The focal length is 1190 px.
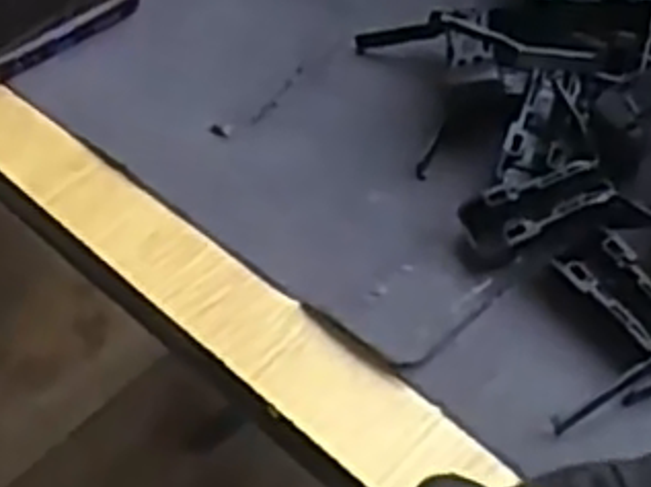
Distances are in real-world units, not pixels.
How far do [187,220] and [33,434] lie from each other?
0.55 m

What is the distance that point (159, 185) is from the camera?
413 millimetres

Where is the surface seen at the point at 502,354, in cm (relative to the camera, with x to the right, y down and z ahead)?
(5.3, 3.3, 36.2)

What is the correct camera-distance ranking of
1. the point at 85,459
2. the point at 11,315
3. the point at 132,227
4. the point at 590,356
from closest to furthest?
the point at 590,356
the point at 132,227
the point at 11,315
the point at 85,459

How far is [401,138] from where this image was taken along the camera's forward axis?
422 millimetres

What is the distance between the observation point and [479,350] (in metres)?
0.36

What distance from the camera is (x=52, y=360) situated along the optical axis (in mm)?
862

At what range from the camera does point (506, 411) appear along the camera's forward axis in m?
0.35

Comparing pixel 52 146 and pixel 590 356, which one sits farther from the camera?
pixel 52 146

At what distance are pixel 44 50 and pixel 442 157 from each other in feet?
0.53

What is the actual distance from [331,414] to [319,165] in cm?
10.0

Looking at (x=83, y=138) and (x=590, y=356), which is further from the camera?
(x=83, y=138)

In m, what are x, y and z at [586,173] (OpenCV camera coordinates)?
(0.082, -0.022, 0.380)

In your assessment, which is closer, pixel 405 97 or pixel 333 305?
pixel 333 305

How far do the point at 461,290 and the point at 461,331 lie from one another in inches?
0.62

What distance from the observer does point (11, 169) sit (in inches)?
16.50

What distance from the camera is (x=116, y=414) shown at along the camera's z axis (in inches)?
36.97

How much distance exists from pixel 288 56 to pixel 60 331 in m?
0.46

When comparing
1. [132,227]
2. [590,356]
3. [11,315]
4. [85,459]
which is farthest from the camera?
[85,459]

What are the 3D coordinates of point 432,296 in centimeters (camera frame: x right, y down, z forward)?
(3.3, 1.7, 37.5)

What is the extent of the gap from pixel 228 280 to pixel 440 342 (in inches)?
2.86

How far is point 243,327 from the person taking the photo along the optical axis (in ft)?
1.24

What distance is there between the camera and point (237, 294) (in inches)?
15.16
